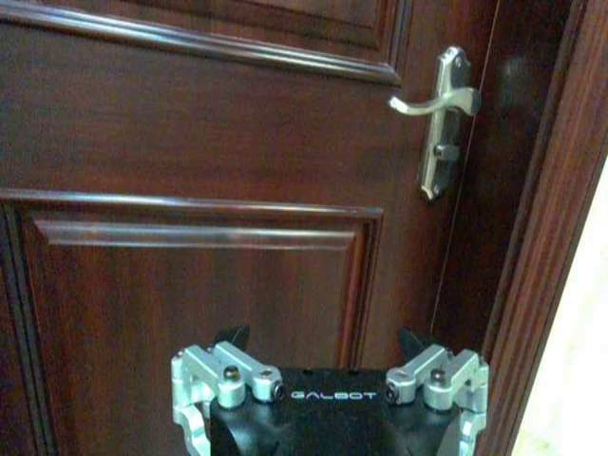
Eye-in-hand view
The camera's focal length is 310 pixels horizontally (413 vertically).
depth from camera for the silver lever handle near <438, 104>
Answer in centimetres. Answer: ~34.5 cm
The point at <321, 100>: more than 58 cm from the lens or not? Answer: nope
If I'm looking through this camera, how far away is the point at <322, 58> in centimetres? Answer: ~35.0 cm
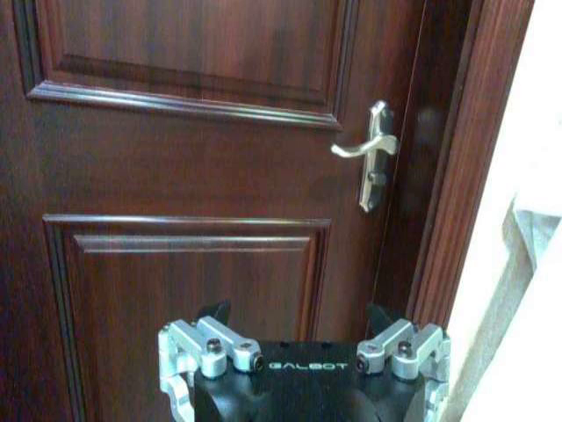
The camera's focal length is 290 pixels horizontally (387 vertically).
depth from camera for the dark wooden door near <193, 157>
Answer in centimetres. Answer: ~43.0 cm
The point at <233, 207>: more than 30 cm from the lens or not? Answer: yep
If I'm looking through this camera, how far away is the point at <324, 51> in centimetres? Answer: ~43.1 cm
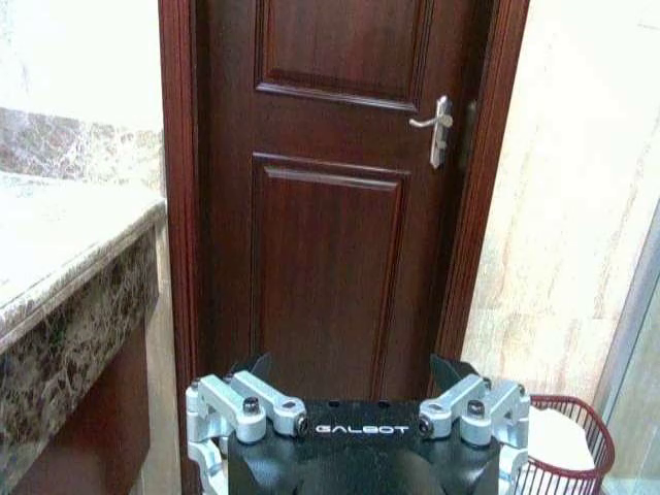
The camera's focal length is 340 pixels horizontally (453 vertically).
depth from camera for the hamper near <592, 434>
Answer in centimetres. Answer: ~95.8 cm
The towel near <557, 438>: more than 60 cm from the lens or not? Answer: yep
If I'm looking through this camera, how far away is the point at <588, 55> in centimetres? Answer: ~78.2 cm
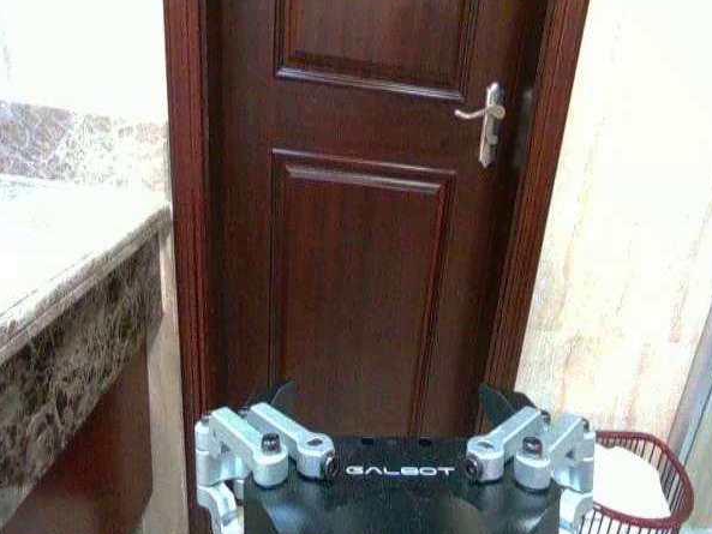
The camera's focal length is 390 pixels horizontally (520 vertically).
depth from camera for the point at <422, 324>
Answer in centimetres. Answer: ~102.0 cm
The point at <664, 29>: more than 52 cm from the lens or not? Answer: yep
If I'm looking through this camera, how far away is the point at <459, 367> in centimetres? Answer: ~105.7 cm
